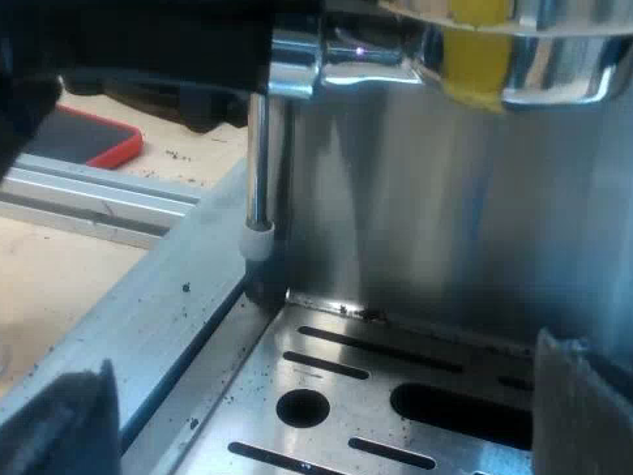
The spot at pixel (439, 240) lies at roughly 12 inches from the camera.
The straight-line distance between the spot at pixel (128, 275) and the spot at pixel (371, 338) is 5 inches.
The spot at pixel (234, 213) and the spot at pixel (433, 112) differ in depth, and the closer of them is the spot at pixel (433, 112).
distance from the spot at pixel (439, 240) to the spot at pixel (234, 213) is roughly 5 inches
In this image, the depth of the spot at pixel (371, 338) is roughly 12 inches.
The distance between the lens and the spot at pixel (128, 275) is 14 inches.
